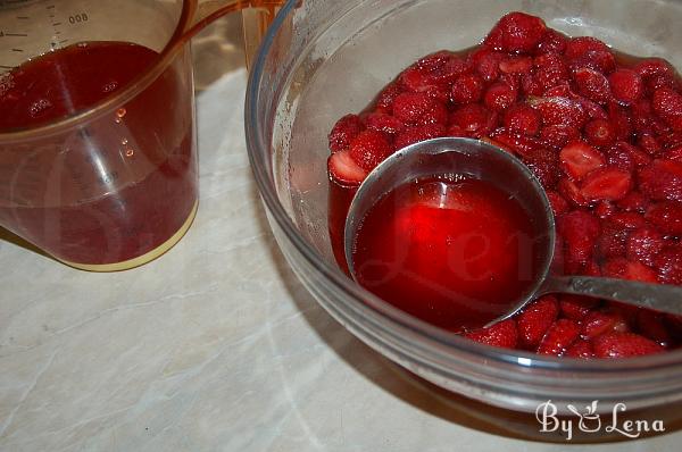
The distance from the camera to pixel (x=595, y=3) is 22.0 in.
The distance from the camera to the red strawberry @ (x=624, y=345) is 17.3 in.
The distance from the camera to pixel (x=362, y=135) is 19.9 in.
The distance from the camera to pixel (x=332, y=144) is 20.3 in.
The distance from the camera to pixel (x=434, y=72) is 21.4 in.
